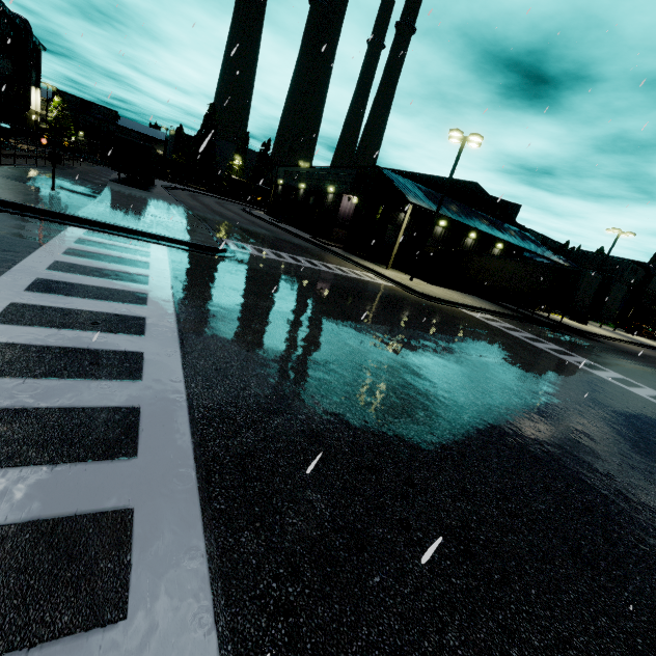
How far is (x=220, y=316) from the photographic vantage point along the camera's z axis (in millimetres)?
7362

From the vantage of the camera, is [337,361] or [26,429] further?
[337,361]

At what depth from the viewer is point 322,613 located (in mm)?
2443

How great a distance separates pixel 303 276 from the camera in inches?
583

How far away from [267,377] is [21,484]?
3171 mm

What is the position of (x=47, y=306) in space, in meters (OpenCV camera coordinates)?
(-4.61, -0.35, 5.45)

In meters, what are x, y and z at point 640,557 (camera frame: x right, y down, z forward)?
(3.81, 2.80, 4.05)

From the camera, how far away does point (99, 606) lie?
2104 millimetres

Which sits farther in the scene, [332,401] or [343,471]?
[332,401]

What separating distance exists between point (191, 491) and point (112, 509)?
0.61 meters

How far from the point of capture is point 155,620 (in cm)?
212

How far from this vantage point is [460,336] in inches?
504

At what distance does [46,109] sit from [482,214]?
77.9 metres

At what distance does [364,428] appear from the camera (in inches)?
193

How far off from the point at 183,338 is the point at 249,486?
3.36m

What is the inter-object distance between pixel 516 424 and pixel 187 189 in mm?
62789

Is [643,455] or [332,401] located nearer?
[332,401]

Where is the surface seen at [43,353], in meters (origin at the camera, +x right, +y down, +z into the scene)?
(-3.68, 0.33, 4.29)

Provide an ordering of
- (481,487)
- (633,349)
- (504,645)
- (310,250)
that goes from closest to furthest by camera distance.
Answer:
(504,645)
(481,487)
(310,250)
(633,349)

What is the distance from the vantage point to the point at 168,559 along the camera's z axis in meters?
2.47

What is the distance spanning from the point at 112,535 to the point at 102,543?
81mm

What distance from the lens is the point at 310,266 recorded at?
60.2ft

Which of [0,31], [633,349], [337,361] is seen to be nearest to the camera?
[337,361]
